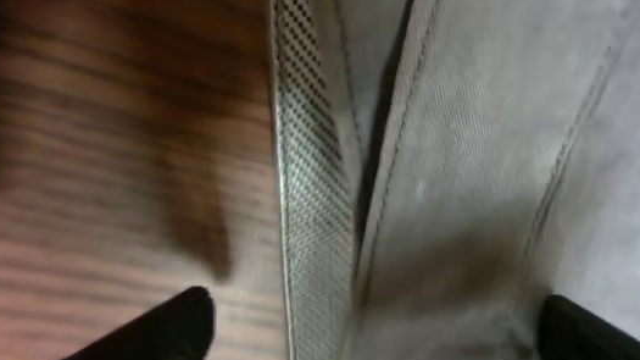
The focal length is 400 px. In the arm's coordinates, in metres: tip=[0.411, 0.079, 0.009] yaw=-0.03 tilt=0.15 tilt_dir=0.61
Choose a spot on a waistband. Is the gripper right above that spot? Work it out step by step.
Waistband: pixel (316, 193)
Spot straight below the gripper: (369, 279)
Gap right in the picture ≈ -0.013 m
Gap up in the picture ≈ 0.026 m
Picture right, in the arm's axes = (cos(yaw), sin(yaw)) = (cos(-0.03), sin(-0.03)) = (1.000, -0.030)
Picture up, in the arm's axes = (-sin(yaw), cos(yaw)) = (0.030, 1.000)
Move = gap right × picture right + gap up × picture up = -0.013 × (1.000, -0.030) + 0.026 × (0.030, 1.000) = (-0.012, 0.026) m
Target = tip + move = (0.411, 0.079) + (-0.012, 0.026) = (0.399, 0.105) m
Distance to move = √((-0.012)² + 0.026²) = 0.029 m
Lined up (within 0.02 m)? 0.029 ≥ 0.02, so no
